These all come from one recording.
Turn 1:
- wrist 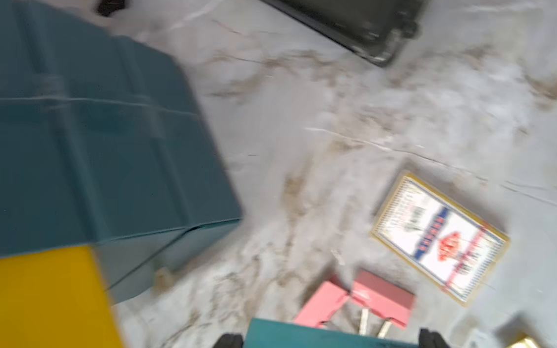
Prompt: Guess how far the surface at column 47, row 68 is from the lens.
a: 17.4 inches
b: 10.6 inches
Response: b

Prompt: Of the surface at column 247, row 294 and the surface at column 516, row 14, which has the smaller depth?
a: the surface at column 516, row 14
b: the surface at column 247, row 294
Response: a

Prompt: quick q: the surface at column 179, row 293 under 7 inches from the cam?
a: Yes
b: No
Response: b

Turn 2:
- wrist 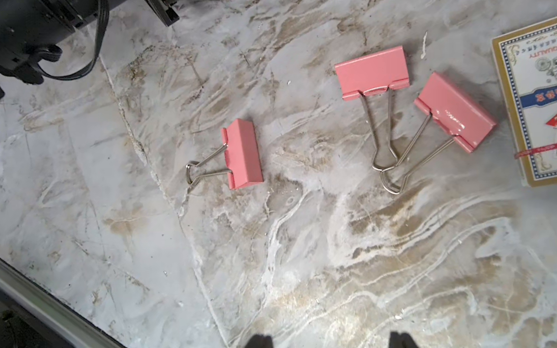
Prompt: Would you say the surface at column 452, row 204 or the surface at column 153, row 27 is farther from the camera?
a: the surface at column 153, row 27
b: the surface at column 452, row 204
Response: a

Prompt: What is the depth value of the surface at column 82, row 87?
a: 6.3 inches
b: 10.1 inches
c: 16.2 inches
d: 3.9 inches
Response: c

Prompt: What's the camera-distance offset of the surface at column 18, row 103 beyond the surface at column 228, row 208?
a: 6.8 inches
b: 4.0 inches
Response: a

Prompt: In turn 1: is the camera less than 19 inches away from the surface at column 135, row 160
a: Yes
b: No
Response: a

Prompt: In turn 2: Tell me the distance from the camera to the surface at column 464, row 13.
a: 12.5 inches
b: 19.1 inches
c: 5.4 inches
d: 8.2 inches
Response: d

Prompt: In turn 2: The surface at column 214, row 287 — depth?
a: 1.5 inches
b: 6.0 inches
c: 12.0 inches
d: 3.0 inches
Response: c

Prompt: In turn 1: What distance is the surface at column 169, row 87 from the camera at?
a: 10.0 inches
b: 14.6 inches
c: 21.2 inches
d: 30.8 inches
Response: b

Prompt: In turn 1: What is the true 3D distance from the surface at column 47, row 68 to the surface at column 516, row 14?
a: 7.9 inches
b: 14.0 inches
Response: b

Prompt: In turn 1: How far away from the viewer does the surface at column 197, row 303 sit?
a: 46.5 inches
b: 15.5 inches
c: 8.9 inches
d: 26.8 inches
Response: b

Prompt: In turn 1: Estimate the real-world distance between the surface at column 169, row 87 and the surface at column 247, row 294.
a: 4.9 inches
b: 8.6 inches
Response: b

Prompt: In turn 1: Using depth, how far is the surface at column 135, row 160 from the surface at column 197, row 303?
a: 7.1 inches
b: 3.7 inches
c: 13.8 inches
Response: a

